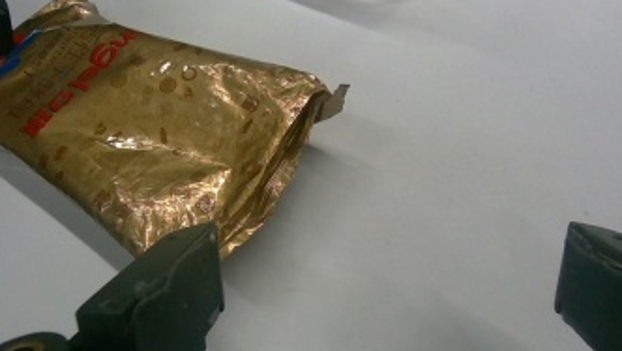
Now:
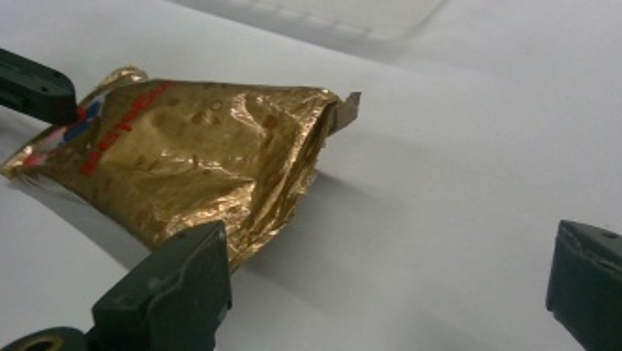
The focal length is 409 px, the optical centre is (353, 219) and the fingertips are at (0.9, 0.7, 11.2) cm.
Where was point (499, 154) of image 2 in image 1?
[480, 131]
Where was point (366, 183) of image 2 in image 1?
[341, 150]
